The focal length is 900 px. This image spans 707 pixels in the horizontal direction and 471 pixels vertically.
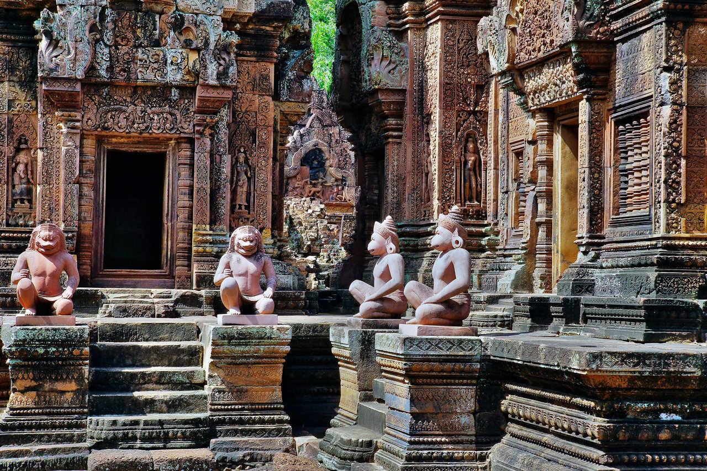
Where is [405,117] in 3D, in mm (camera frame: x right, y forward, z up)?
(829, 14484, 1896)

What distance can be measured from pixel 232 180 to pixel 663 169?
6.14 metres

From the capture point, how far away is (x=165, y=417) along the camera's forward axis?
7.76m

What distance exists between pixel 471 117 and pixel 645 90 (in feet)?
17.4

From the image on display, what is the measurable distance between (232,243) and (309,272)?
14.7m

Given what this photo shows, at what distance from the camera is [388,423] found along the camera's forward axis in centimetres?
664

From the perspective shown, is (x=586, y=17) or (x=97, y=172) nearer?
(x=586, y=17)

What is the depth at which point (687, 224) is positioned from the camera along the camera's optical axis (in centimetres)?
797

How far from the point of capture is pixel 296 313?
11688 millimetres

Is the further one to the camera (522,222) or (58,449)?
(522,222)

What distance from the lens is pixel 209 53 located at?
11.4 meters

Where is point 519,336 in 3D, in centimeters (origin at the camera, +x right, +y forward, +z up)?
(128, 695, -78)

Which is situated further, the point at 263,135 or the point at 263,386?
the point at 263,135

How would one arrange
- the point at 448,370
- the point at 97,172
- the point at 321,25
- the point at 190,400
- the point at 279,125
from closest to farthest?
the point at 448,370 → the point at 190,400 → the point at 97,172 → the point at 279,125 → the point at 321,25

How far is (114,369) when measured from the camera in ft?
27.0

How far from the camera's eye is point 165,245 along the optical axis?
471 inches

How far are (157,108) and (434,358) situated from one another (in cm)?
668

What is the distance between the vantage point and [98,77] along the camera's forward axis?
446 inches

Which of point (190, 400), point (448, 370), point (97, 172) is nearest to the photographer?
point (448, 370)

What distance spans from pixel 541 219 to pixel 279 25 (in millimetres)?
4598

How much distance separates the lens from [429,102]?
13.9 metres

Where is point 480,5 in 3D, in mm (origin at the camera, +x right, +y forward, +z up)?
(1890, 13461, 3434)

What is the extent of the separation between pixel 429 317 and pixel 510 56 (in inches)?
230
